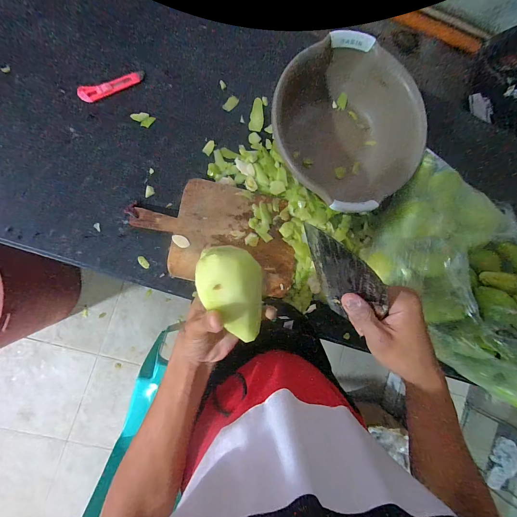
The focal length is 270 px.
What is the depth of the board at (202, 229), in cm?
62.5
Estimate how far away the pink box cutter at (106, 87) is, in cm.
60.4
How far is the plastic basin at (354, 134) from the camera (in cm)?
64.2
